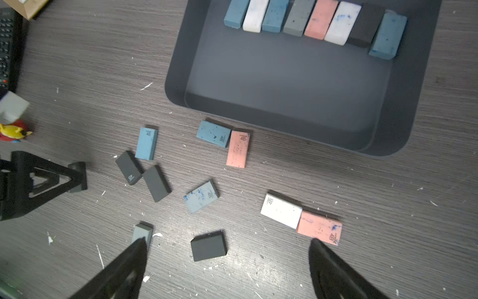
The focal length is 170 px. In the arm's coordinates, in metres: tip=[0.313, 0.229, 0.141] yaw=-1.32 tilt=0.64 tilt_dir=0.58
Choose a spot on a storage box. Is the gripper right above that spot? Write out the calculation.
Storage box: at (284, 85)
Where the gripper would land: (256, 205)
Gap right in the picture ≈ 0.041 m
Gap up in the picture ≈ 0.147 m
Picture right, in the arm's axes = (cos(yaw), sin(yaw)) = (cos(-1.32), sin(-1.32)) = (0.248, -0.969)
Picture up, in the arm's axes = (-sin(yaw), cos(yaw)) = (0.969, 0.248)
Move = gap right · picture right + gap up · picture up = 0.041 · (0.248, -0.969) + 0.147 · (0.969, 0.248) = (0.153, -0.003) m
Target = tip + move = (0.313, 0.229) + (0.153, -0.003) = (0.466, 0.226) m
Distance to move = √(0.153² + (-0.003)²) = 0.153 m
Lined up (within 0.02 m)? 0.153 ≥ 0.02, so no
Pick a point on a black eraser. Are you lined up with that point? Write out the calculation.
Black eraser: at (208, 246)
Where the gripper would land: (256, 205)
Gap right in the picture ≈ -0.062 m
Gap up in the picture ≈ -0.049 m
Picture right, in the arm's axes = (cos(yaw), sin(yaw)) = (cos(-1.32), sin(-1.32)) = (0.248, -0.969)
Picture up, in the arm's axes = (-sin(yaw), cos(yaw)) = (0.969, 0.248)
Move = gap right · picture right + gap up · picture up = -0.062 · (0.248, -0.969) + (-0.049) · (0.969, 0.248) = (-0.063, 0.048) m
Target = tip + move = (0.313, 0.229) + (-0.063, 0.048) = (0.250, 0.277) m
Distance to move = √((-0.063)² + 0.048²) = 0.079 m
Lined up (within 0.02 m)? 0.079 ≥ 0.02, so no
